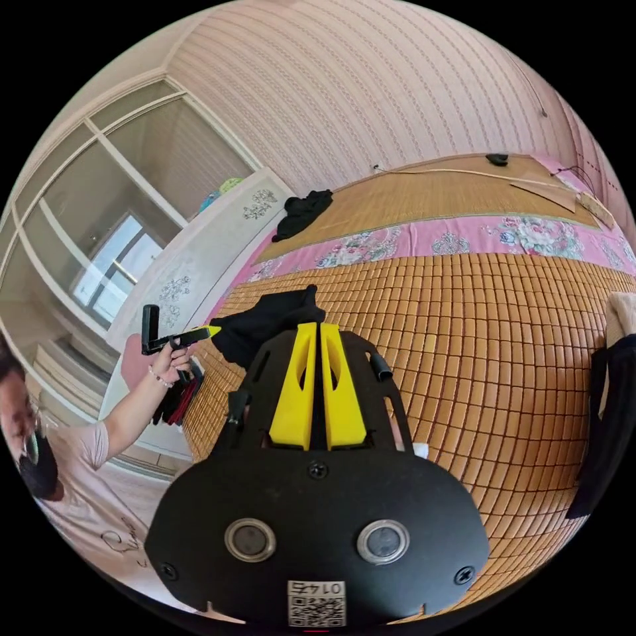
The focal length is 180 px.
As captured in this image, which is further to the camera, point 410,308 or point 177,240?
point 177,240

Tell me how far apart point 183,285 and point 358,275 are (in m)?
1.009

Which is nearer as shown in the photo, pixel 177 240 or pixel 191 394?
pixel 191 394

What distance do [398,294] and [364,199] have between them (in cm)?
72.9

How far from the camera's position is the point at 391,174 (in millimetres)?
866

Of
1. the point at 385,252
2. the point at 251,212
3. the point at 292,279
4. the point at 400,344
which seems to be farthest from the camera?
the point at 251,212

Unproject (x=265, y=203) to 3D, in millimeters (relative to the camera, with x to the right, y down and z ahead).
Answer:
(-403, -927, 1217)

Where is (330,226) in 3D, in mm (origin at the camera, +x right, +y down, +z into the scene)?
(57, -472, 824)

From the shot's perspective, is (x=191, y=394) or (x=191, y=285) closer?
(x=191, y=394)

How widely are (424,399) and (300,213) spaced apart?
3.999ft

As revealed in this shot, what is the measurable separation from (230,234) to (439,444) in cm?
140.4

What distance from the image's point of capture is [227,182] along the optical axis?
1.131 meters

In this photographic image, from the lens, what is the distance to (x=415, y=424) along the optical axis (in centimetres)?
24.1

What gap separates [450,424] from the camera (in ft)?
0.691

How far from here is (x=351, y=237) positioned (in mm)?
665

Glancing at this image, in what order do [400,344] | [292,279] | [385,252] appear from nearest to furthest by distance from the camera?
1. [400,344]
2. [385,252]
3. [292,279]

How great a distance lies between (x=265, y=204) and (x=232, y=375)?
127.2cm

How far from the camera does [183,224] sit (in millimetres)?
884

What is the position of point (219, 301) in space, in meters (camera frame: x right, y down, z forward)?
(-0.617, -0.142, 1.057)

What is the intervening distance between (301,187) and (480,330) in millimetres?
1611

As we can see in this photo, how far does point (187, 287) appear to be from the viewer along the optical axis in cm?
93.4

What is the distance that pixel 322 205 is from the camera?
1.056 metres

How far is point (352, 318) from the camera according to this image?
43.3 cm
